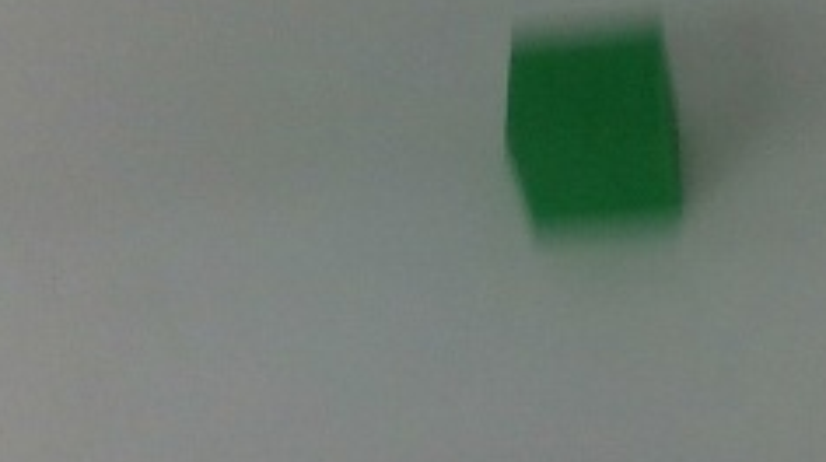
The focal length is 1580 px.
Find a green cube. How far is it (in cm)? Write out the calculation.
Pixel: (589, 75)
Endpoints: (585, 32), (599, 220)
Size in pixels = √((599 − 585)² + (220 − 32)²) = 189 px
True size ≈ 6.2 cm
Distance = focal length × true size ÷ size in pixels = 1580 × 6.2 ÷ 189 = 51.8 cm
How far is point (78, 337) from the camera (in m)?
0.539
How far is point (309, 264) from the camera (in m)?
0.542
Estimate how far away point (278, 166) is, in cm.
57.5
